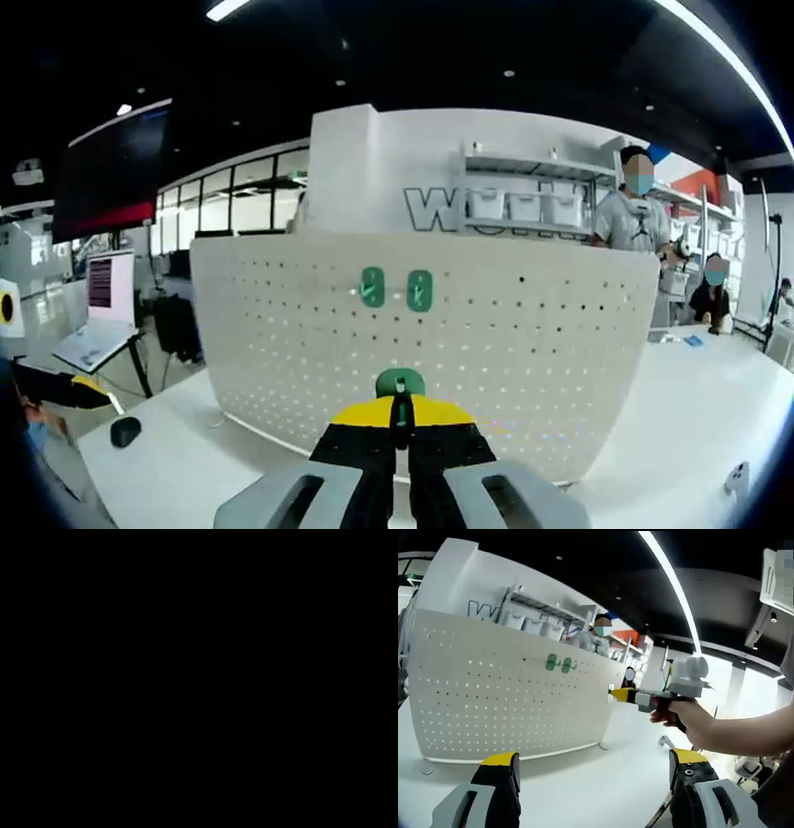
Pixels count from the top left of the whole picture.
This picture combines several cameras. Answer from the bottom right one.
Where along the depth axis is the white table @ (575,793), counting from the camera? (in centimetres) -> 32.8 centimetres
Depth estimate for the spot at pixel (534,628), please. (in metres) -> 2.095 metres
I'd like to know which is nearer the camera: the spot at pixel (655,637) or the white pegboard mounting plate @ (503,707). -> the white pegboard mounting plate @ (503,707)
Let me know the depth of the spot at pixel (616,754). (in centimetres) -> 60.1 centimetres
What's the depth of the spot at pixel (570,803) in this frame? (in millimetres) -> 288 millimetres
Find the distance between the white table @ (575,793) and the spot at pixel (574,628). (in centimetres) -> 323.7 centimetres
